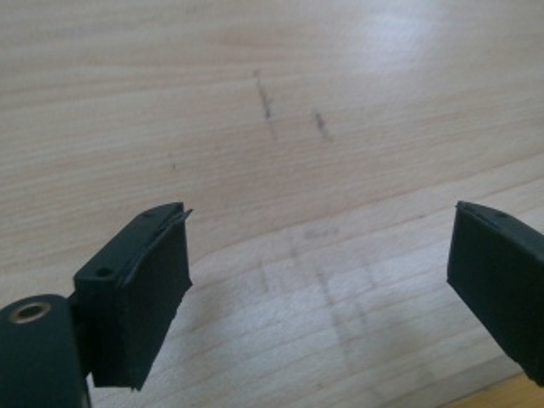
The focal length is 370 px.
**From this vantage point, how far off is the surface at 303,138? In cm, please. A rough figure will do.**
~15 centimeters

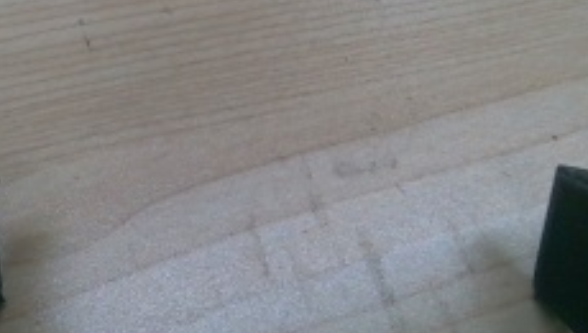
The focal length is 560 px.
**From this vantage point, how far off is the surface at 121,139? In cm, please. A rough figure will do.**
~11 centimeters

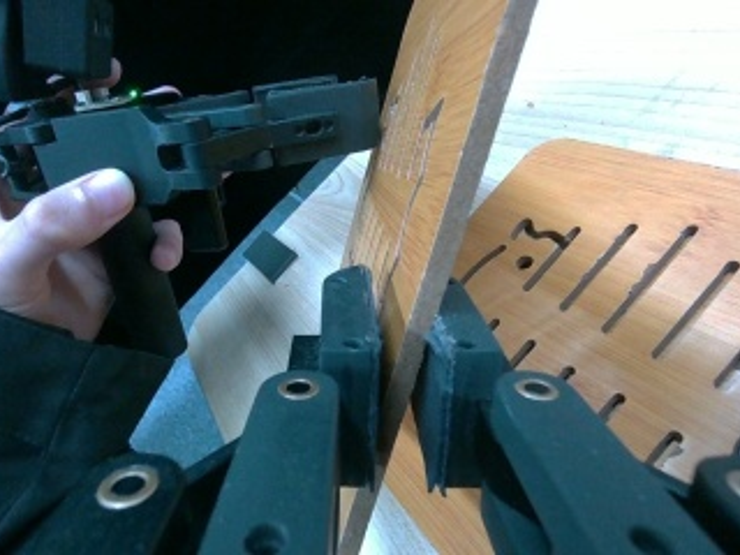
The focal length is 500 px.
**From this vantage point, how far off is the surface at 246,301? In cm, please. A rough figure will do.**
~28 centimeters

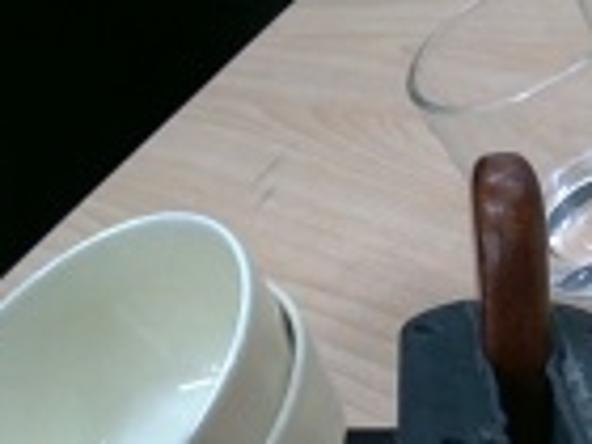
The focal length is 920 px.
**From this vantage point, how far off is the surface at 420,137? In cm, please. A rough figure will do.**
~43 centimeters

